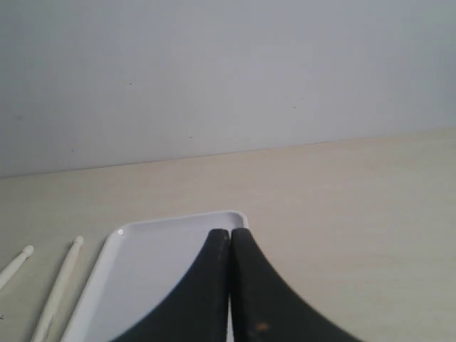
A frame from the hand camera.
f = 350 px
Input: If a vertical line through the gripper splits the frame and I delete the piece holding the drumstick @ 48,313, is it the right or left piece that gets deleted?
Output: Left.
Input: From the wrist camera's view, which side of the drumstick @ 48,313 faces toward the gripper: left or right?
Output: Right.
